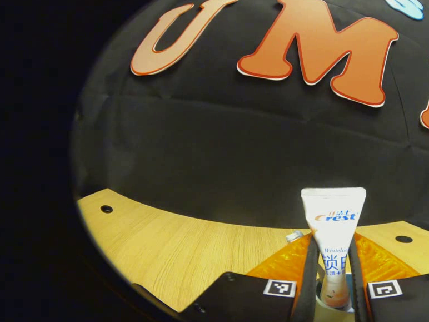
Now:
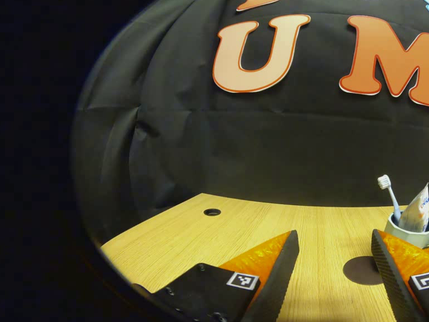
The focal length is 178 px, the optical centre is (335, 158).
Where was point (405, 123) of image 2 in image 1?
[320, 121]
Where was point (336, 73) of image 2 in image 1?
[239, 52]
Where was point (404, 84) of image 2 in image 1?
[326, 70]
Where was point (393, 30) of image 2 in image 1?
[329, 11]
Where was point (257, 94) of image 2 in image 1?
[154, 77]
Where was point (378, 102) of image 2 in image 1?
[286, 91]
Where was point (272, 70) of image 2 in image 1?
[174, 50]
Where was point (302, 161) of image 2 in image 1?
[184, 161]
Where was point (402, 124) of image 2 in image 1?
[314, 122]
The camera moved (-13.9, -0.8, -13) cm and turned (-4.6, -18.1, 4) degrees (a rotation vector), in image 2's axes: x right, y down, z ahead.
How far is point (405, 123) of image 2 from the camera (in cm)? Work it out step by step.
In image 1: (320, 121)
Lens distortion: too large to triangulate
Depth ≈ 52.6 cm
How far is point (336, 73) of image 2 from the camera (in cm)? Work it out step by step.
In image 1: (239, 52)
Lens distortion: too large to triangulate
Depth ≈ 44.5 cm
